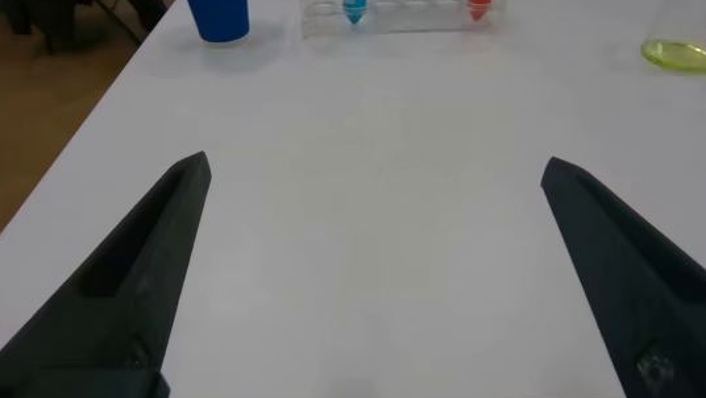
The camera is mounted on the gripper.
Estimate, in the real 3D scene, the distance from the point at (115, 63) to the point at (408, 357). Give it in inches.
Approx. 88 in.

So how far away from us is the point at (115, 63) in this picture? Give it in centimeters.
Approx. 198 cm.

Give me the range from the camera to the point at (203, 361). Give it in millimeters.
Approx. 230 mm.

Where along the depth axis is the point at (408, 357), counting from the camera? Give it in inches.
Approx. 9 in.

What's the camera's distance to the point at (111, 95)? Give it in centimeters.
Approx. 42 cm.

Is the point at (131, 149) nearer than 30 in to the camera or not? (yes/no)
Yes.

